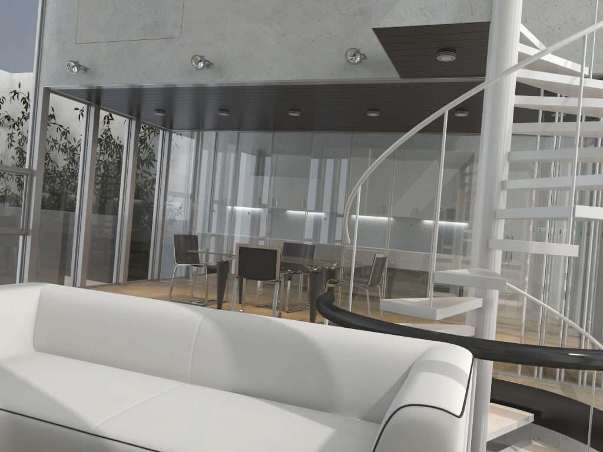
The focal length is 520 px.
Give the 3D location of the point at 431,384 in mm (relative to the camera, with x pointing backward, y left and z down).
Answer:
(-1683, -420, 512)

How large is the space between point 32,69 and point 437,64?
5059 millimetres

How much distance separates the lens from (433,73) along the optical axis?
4858 mm

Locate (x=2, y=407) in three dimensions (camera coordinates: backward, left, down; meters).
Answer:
(-2.09, 1.20, 0.73)

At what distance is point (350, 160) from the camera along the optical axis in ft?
26.4

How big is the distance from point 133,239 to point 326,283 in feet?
12.7

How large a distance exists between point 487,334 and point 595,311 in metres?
1.94

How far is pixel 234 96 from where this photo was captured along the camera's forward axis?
639cm

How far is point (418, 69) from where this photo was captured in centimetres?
475

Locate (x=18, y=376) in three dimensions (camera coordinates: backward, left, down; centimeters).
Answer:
(-239, 130, 69)

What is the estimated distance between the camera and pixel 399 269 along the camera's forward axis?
7.78 m

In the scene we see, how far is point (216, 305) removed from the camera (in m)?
7.15

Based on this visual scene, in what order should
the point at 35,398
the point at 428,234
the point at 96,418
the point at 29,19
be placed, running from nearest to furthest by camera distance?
the point at 96,418 < the point at 35,398 < the point at 29,19 < the point at 428,234

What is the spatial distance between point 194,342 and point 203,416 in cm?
53

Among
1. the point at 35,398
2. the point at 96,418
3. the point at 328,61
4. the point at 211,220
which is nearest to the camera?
the point at 96,418

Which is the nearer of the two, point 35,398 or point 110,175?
point 35,398

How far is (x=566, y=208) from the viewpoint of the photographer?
2693 mm

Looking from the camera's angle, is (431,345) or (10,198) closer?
(431,345)

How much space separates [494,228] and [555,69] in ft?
4.83

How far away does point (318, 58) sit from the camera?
5.37m

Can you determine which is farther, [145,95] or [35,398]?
[145,95]

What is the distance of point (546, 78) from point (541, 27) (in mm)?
1288

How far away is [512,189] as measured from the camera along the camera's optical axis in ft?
11.4
